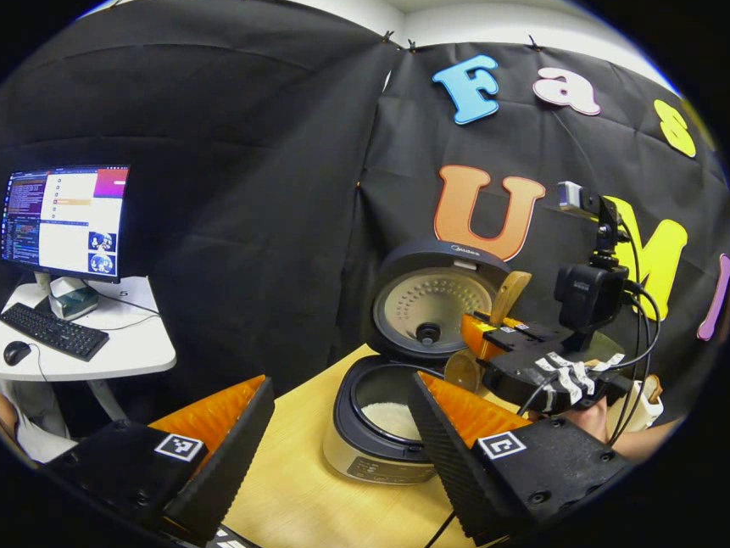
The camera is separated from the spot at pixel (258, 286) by 80.0 centimetres.
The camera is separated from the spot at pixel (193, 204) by 62.1 centimetres.
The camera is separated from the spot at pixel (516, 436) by 6.6 centimetres.
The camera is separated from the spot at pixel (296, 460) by 31.7 centimetres.
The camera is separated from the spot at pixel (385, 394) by 41.4 centimetres.
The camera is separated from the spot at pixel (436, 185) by 76.3 centimetres.
